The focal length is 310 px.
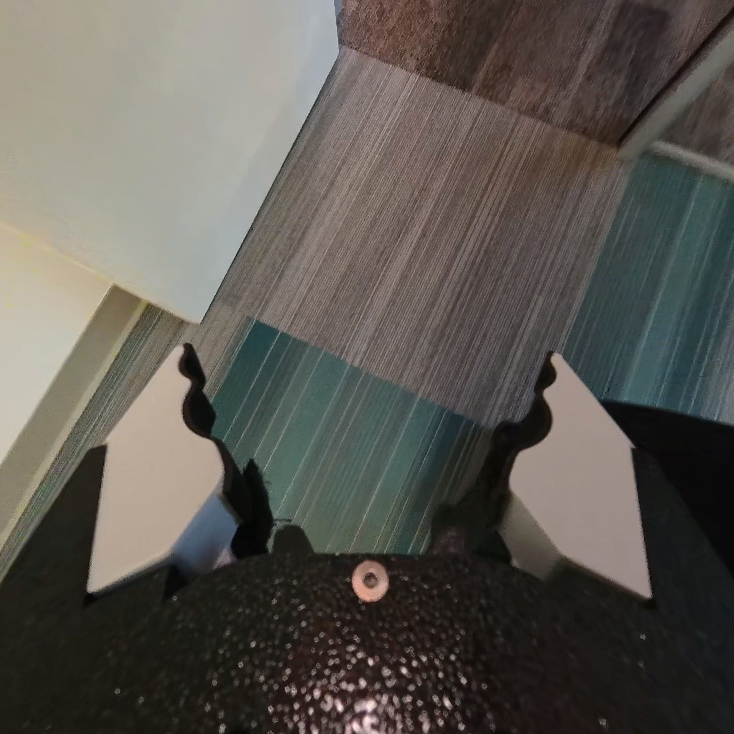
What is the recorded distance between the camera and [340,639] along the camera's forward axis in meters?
0.044

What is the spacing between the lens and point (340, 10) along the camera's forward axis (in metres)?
0.954

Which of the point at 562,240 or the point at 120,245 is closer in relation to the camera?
the point at 120,245

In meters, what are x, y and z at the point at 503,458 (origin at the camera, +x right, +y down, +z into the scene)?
(0.315, 0.211, 0.712)

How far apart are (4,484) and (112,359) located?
340 mm

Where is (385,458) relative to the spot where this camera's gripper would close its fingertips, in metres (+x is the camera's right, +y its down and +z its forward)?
(0.045, 0.239, 0.599)

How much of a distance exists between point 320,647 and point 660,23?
1.645 metres

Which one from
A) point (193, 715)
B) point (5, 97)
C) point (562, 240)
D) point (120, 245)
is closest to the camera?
point (193, 715)

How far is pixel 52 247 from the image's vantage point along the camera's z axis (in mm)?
448

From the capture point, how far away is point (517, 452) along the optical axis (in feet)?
0.277

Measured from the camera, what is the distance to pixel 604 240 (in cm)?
82.3

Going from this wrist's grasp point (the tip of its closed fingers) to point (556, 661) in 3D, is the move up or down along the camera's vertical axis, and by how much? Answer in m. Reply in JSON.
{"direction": "down", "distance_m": 0.055}

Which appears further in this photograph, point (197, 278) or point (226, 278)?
point (226, 278)

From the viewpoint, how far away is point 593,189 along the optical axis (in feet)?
2.778

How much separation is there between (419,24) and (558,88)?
0.466 metres

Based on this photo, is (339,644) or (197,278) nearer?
(339,644)

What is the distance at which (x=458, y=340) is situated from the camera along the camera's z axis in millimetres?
792

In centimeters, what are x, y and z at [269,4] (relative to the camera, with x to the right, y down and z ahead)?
(-19.6, -72.8, 61.9)

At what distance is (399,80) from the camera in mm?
915

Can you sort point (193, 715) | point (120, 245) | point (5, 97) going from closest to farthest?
point (193, 715) < point (5, 97) < point (120, 245)

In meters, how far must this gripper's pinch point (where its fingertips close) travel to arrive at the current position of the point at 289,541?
0.107

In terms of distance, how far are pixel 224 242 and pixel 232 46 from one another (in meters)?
0.365

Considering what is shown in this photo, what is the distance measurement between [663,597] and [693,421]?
0.462 m

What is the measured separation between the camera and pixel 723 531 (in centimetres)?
32.6

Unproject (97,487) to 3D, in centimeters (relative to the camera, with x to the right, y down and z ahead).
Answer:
(-5.9, 2.7, 6.8)

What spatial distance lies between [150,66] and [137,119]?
77 mm

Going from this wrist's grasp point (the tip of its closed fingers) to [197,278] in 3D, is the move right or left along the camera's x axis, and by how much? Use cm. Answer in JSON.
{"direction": "left", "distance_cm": 40.4}
